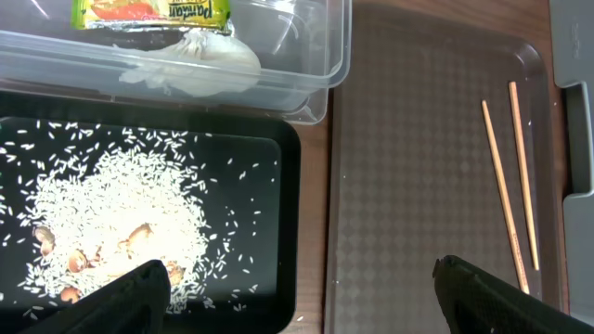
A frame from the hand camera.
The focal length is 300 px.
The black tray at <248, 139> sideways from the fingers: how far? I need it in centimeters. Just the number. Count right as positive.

-5

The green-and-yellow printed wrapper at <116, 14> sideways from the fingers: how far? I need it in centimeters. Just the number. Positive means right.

-16

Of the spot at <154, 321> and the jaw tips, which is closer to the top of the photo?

The jaw tips

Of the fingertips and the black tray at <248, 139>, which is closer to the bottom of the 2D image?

The fingertips

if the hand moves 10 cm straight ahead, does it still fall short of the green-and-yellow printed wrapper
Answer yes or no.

Yes

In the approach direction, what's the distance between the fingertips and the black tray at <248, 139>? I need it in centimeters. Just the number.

21

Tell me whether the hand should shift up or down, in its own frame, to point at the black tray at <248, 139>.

down

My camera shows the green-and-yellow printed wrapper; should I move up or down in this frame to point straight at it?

up

